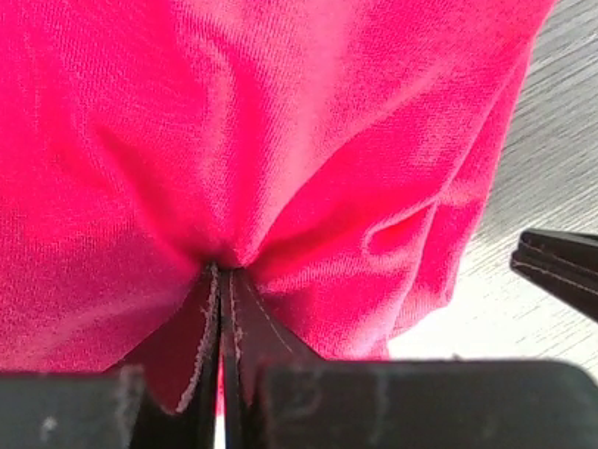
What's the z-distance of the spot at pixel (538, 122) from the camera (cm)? 18.5 centimeters from the camera.
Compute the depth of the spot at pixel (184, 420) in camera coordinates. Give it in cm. It's about 4.3 centimeters away.
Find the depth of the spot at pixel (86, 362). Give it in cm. Its depth is about 13.5 centimeters.
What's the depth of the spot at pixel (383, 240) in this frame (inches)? About 5.3 inches.
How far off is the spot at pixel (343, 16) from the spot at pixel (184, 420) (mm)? That's roughly 96 millimeters.
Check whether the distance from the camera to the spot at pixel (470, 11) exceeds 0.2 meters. Nope
